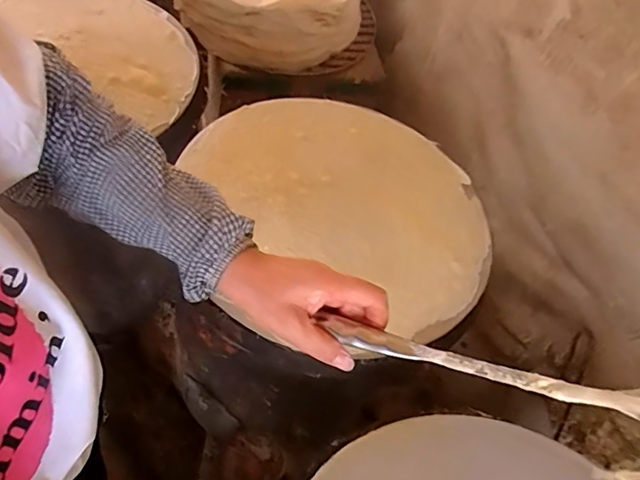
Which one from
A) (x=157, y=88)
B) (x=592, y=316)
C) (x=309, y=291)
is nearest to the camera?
(x=309, y=291)

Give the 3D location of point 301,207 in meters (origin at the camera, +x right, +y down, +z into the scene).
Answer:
(-0.027, -0.038, 0.646)

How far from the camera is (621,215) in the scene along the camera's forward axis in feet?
2.49

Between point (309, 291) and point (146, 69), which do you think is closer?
point (309, 291)

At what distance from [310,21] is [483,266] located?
0.64 m

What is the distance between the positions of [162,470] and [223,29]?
980mm

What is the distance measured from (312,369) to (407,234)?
20.9 cm

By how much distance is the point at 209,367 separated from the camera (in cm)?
73.6

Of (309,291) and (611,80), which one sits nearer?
(309,291)

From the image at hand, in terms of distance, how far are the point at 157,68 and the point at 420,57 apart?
0.67 meters

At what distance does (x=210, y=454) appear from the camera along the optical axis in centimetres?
92.0

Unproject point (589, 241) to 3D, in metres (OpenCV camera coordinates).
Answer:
(0.368, 0.006, 0.813)

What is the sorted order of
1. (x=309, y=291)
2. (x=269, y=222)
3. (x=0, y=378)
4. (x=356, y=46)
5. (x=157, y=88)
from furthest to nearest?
1. (x=356, y=46)
2. (x=157, y=88)
3. (x=269, y=222)
4. (x=309, y=291)
5. (x=0, y=378)

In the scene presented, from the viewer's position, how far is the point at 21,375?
0.30 m

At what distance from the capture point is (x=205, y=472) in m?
0.90

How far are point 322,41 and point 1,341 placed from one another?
0.95 metres

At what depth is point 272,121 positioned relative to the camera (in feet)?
2.39

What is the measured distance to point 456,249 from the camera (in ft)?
2.15

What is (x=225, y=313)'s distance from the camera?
54.4 cm

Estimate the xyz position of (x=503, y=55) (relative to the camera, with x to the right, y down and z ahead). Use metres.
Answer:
(0.300, -0.309, 0.981)

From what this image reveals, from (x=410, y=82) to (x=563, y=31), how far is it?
0.43 metres

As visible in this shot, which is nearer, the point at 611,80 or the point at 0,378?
the point at 0,378

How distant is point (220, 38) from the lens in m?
1.06
